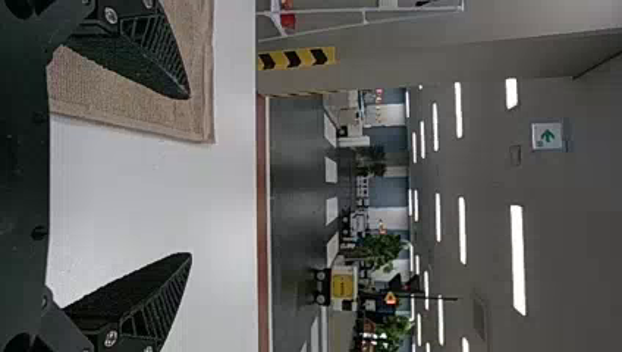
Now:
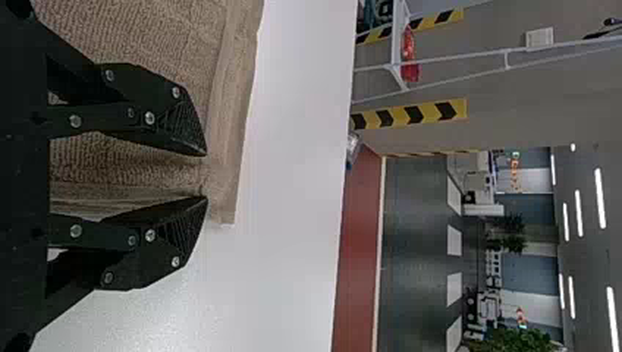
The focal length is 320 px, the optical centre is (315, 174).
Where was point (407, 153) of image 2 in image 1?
[287, 93]
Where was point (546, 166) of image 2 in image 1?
[402, 102]
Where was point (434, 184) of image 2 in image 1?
[313, 120]
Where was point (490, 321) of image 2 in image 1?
[360, 233]
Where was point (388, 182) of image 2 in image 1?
[272, 121]
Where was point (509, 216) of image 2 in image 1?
[374, 146]
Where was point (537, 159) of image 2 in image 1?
[396, 95]
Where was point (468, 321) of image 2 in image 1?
[343, 236]
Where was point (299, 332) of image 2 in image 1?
[241, 205]
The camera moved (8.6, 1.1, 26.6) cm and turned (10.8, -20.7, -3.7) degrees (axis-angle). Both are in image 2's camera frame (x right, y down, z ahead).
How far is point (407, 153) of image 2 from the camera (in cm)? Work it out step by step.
Match in image 1: (287, 93)
Lens distortion: small
With the camera's turn undone = (287, 93) rotated by (-10.8, 20.7, 3.7) degrees = (408, 156)
Parallax in y = 156 - 153 = 3 px, too small to triangulate
Depth by eye ≈ 268.5 cm
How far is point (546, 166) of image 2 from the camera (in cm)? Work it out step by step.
Match in image 1: (402, 102)
Lens distortion: small
With the camera's turn undone = (402, 102) rotated by (-10.8, 20.7, 3.7) degrees = (546, 167)
Parallax in y = 167 - 166 = 1 px, too small to triangulate
Depth by eye ≈ 1092.2 cm
